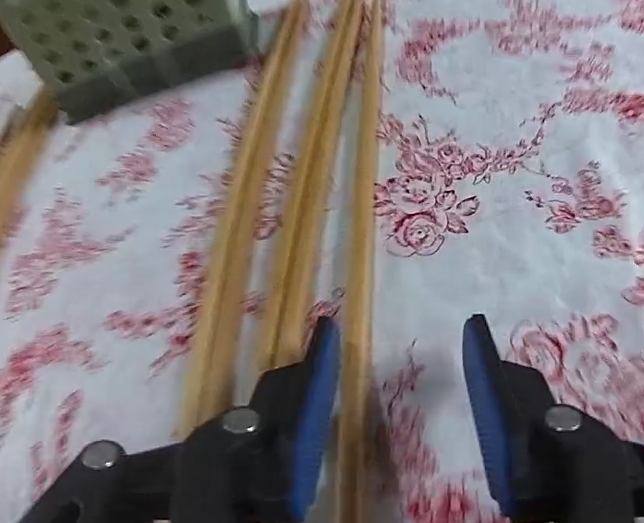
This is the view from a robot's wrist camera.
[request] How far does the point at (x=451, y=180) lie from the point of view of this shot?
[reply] Roughly 6.5 inches
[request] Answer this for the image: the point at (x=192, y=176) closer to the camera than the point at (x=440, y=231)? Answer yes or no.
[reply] No
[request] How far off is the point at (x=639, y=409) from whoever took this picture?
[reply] Roughly 4.2 inches
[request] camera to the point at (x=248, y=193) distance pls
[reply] Roughly 7.1 inches
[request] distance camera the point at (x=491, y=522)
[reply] Roughly 4.2 inches
